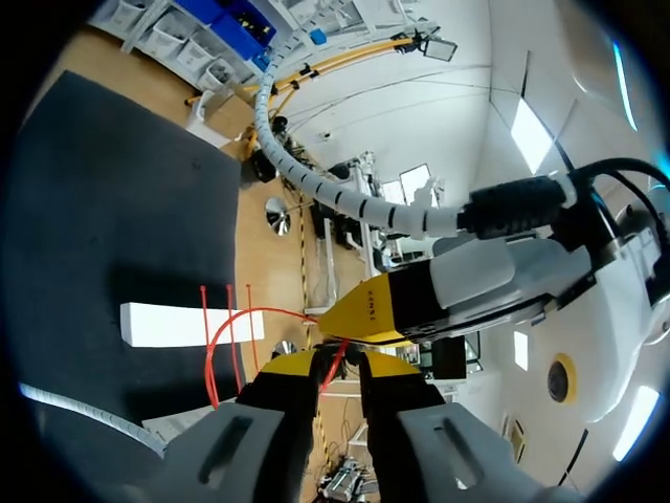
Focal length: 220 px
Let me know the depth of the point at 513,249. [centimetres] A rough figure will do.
6cm

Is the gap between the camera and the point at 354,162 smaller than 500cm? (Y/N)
Y

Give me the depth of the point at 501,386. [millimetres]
3046mm

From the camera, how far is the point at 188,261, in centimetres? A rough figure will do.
40cm

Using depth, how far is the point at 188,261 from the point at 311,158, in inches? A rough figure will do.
113in

